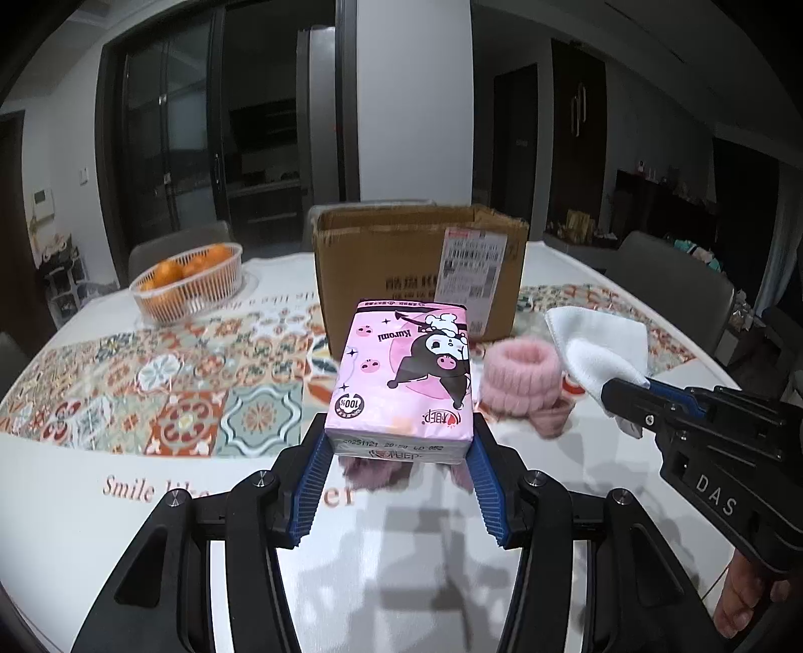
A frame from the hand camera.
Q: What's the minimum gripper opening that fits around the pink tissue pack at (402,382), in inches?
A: 1.9 in.
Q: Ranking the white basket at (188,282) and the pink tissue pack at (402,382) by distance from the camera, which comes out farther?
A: The white basket.
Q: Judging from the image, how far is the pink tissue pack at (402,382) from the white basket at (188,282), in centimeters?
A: 48.2 cm.
